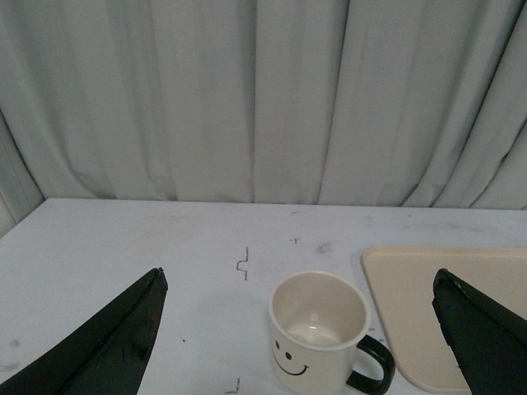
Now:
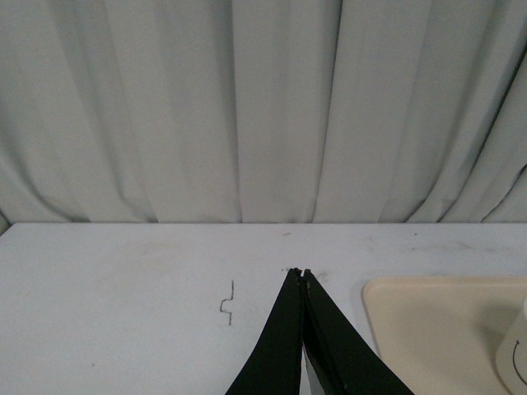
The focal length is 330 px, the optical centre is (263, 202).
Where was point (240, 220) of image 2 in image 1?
[252, 200]
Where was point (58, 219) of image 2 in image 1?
[88, 195]
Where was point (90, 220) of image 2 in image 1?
[116, 197]
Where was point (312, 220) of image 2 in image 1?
[317, 202]
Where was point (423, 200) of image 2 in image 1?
[417, 185]
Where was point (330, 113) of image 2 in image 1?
[336, 101]
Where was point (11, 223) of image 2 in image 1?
[45, 197]
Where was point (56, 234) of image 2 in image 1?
[86, 207]
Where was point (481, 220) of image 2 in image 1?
[469, 206]
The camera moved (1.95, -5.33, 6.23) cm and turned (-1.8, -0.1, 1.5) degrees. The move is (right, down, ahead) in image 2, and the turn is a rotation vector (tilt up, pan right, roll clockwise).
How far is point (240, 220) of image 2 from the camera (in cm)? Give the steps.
In image 1: (252, 200)
Lens distortion: small
Without the rotation = (252, 200) rotated by (1.8, 0.1, -1.5) degrees = (252, 190)
Parallax in y = 190 - 220 = -30 px
Pixels from centre = 190 - 202 = -12 px
Depth = (focal length * move down - pixels from centre * move ahead) / parallax = (330 * (-5.33) - (-12) * 6.23) / (-30) = (-1758.9 - (-74.76)) / (-30) = -1684.14 / (-30) = 56.1 cm
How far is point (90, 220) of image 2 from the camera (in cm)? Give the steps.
In image 1: (116, 197)
Lens distortion: small
Without the rotation = (116, 197) rotated by (1.8, 0.1, -1.5) degrees = (116, 190)
Parallax in y = 190 - 220 = -30 px
Pixels from centre = 190 - 202 = -12 px
Depth = (focal length * move down - pixels from centre * move ahead) / parallax = (330 * (-5.33) - (-12) * 6.23) / (-30) = (-1758.9 - (-74.76)) / (-30) = -1684.14 / (-30) = 56.1 cm
